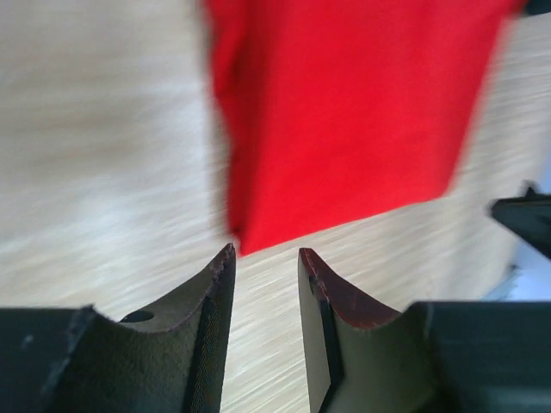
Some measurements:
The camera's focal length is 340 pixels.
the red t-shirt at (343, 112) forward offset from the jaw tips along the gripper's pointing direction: 0.115 meters
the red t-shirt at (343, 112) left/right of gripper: right
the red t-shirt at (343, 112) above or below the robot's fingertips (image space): above
